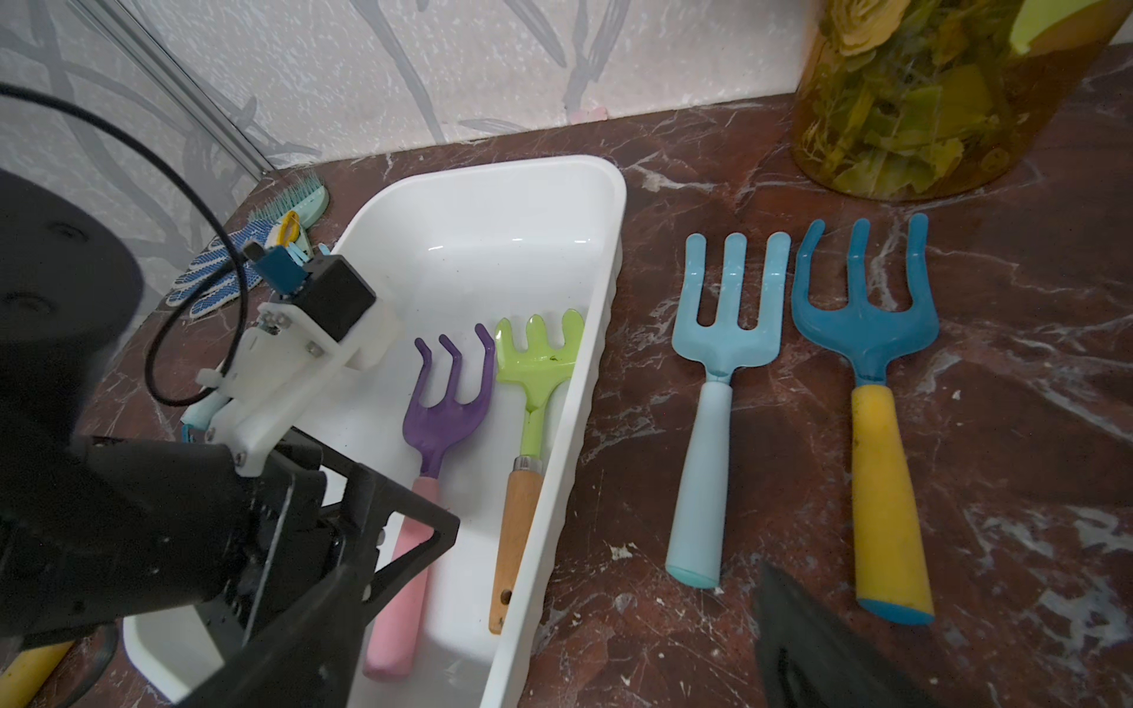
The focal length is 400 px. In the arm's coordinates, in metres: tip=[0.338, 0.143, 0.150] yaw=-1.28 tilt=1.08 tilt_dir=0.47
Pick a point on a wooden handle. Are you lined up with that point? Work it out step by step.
Wooden handle: pixel (525, 482)
Spot straight below the gripper: (643, 616)
Error right in the image ≈ -0.059 m
Error up in the image ≈ 0.064 m
Image right, in the arm's axes = (cos(yaw), sin(yaw)) = (cos(-1.28), sin(-1.28)) = (0.287, -0.958)
Image up, in the arm's axes = (-sin(yaw), cos(yaw)) = (0.958, 0.287)
Move = error right × image right + error up × image up = -0.059 × (0.287, -0.958) + 0.064 × (0.958, 0.287) = (0.044, 0.075) m
Goal = tip + move = (0.338, 0.143) + (0.044, 0.075) = (0.382, 0.218) m
Length of the move = √(0.044² + 0.075²) = 0.087 m
Lined up (within 0.02 m)? 0.087 ≥ 0.02, so no
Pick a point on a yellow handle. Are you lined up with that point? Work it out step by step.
Yellow handle: pixel (894, 593)
Spot straight below the gripper: (643, 616)
Error right in the image ≈ 0.108 m
Error up in the image ≈ 0.005 m
Image right, in the arm's axes = (cos(yaw), sin(yaw)) = (cos(-1.28), sin(-1.28)) = (0.287, -0.958)
Image up, in the arm's axes = (-sin(yaw), cos(yaw)) = (0.958, 0.287)
Move = error right × image right + error up × image up = 0.108 × (0.287, -0.958) + 0.005 × (0.958, 0.287) = (0.036, -0.102) m
Goal = tip + move = (0.338, 0.143) + (0.036, -0.102) = (0.374, 0.041) m
Length of the move = √(0.036² + (-0.102)²) = 0.108 m
Lined up (within 0.02 m)? 0.108 ≥ 0.02, so no
